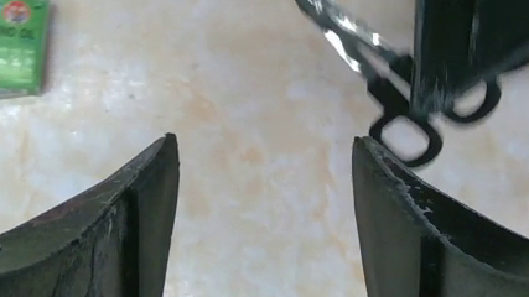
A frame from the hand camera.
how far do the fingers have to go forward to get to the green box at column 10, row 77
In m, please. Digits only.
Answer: 0.125
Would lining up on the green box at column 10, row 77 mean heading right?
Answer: no
